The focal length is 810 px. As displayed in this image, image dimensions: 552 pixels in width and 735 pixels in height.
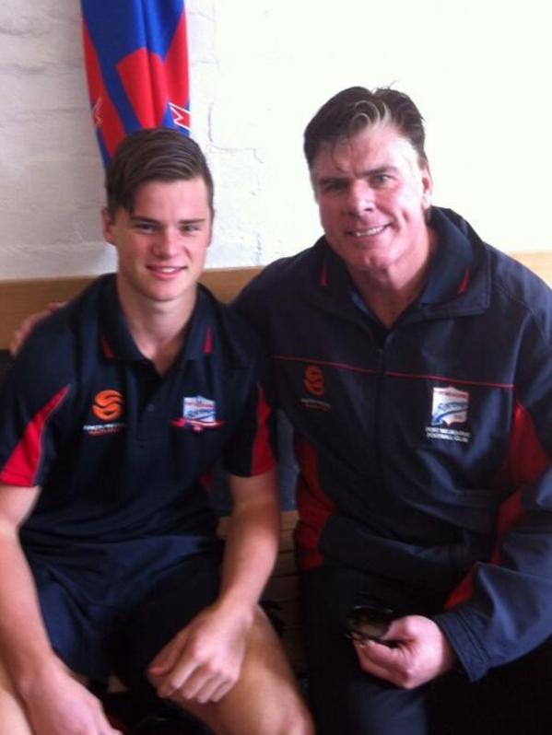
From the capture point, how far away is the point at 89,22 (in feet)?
4.82

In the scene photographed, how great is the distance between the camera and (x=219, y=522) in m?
1.74

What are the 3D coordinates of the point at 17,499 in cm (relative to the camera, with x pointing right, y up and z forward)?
(-42, -21, 131)

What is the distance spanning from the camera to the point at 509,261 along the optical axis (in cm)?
137

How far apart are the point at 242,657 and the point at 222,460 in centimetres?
37

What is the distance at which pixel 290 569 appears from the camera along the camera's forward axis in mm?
1712

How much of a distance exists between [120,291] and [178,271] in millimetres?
125

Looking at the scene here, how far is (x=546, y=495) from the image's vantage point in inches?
50.8

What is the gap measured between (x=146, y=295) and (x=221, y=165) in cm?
53

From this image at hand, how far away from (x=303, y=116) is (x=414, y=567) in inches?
37.4

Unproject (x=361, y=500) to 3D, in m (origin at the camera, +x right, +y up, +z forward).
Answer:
(0.16, -0.24, 1.46)

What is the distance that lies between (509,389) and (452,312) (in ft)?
0.51

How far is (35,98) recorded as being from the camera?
1571 mm

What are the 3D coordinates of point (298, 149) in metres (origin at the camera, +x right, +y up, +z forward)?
(0.05, 0.47, 1.74)

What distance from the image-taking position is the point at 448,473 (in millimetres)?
1396

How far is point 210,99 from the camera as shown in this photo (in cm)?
165

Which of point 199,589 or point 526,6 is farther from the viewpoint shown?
point 526,6

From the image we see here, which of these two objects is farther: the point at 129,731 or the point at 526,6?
the point at 526,6

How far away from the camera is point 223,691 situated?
4.08ft

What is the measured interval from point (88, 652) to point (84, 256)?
2.65 feet
